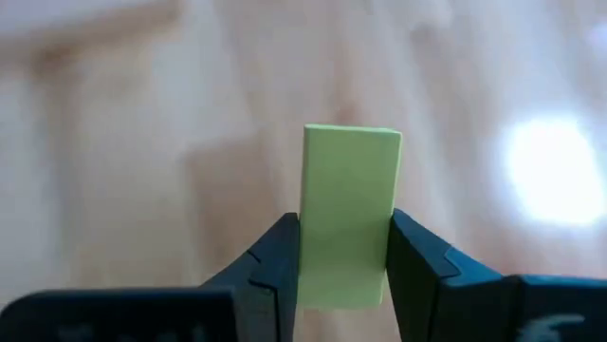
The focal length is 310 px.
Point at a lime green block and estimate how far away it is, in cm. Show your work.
Location: (351, 153)
Endpoints: (342, 308), (353, 127)
Size in the image = √((353 - 342)² + (308 - 127)²) = 181 px
Actual size ≈ 5.6 cm
Distance from the camera = focal length × actual size / size in the image = 310 × 5.6 / 181 = 9.6 cm
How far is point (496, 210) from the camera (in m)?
0.176
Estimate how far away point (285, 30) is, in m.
0.154
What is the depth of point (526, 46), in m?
0.198
